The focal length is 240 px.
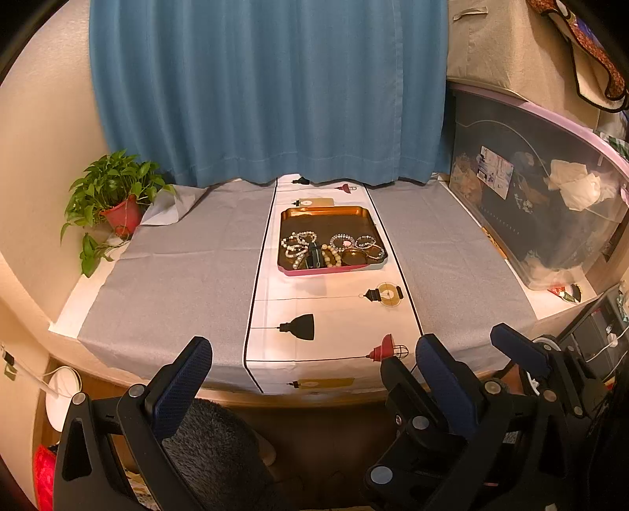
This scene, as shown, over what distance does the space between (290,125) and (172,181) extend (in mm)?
489

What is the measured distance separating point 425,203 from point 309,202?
15.57 inches

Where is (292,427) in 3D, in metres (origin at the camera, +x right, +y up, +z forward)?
(-0.070, -0.570, 0.720)

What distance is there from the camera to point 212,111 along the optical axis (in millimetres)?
651

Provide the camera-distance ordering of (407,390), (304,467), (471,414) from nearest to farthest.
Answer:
(471,414)
(407,390)
(304,467)

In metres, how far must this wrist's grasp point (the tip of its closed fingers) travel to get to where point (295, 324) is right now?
0.32

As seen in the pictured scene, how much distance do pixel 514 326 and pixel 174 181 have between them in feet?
3.77

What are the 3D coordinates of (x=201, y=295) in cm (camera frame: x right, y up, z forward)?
(-24.9, -6.2, 49.8)

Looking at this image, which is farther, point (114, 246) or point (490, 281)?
point (114, 246)

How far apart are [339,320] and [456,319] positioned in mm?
243

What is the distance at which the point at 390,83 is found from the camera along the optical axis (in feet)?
1.79

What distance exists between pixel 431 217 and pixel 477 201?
0.643 ft

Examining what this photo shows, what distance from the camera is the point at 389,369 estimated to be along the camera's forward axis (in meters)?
0.11

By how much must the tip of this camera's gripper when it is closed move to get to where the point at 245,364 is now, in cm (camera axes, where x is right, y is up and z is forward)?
(-11.7, -13.6, 25.7)

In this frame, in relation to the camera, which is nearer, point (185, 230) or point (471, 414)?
point (471, 414)

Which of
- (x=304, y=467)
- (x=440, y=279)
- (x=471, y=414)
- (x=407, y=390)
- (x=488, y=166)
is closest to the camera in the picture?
(x=471, y=414)

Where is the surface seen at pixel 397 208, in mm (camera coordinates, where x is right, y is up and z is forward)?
(269, 184, 721)

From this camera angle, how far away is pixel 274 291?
49.8 centimetres

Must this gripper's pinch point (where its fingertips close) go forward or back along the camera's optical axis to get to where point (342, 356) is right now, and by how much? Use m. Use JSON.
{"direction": "forward", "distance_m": 0.260}

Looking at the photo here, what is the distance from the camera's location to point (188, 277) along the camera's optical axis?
0.54m

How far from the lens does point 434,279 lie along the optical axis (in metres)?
0.50

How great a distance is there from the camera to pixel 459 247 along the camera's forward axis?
571mm

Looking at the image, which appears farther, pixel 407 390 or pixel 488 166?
pixel 488 166

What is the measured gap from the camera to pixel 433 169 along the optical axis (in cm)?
76.0

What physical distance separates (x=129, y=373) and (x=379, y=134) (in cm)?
100.5

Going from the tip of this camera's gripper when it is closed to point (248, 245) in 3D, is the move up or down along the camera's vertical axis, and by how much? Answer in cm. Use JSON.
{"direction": "up", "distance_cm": 9.0}

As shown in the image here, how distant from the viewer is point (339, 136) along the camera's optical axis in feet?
2.32
